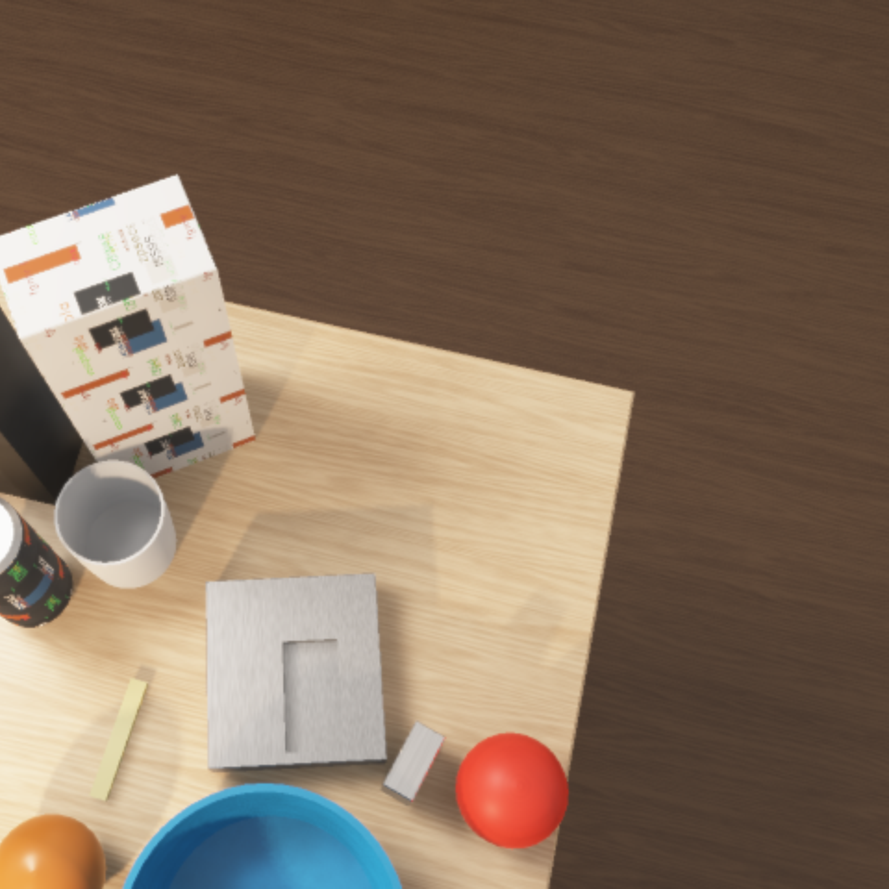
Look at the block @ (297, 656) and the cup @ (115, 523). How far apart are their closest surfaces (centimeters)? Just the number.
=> 3.2
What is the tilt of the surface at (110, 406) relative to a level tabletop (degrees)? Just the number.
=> 90
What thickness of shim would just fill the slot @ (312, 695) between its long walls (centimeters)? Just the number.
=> 3.5
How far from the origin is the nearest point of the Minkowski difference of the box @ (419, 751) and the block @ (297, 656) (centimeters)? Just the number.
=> 0.5
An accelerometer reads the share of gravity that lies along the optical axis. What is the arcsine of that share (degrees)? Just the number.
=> 69
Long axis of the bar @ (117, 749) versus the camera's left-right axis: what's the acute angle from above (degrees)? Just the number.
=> 75
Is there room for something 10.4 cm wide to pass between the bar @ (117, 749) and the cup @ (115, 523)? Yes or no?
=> no
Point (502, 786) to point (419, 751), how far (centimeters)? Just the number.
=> 5.2
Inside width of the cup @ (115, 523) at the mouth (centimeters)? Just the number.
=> 6.4
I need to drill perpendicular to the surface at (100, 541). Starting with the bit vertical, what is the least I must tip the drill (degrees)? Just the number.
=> 0
